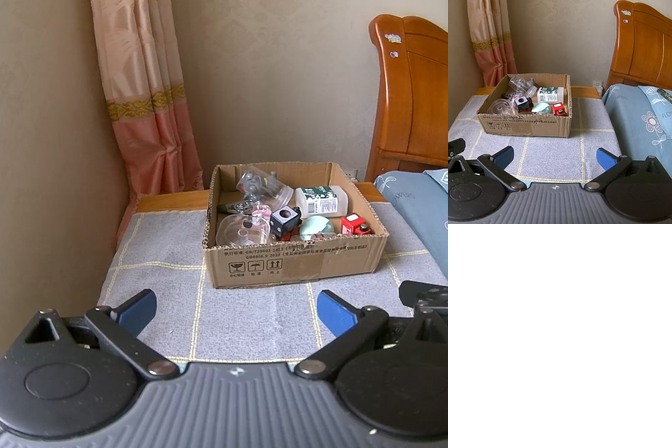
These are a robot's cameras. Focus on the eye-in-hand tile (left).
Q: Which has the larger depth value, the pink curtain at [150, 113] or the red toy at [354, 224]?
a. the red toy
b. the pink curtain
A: b. the pink curtain
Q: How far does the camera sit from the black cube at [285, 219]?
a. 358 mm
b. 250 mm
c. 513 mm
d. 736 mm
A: a. 358 mm
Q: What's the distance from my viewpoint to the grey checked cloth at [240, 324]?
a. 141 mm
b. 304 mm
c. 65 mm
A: b. 304 mm
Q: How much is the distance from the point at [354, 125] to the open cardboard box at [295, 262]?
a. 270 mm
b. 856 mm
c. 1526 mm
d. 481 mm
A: b. 856 mm
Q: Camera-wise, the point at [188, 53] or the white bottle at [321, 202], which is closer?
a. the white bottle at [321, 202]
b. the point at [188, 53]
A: a. the white bottle at [321, 202]
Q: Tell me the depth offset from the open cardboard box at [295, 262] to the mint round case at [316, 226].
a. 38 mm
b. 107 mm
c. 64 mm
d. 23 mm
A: c. 64 mm
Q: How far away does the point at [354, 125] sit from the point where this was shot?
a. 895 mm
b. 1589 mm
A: a. 895 mm
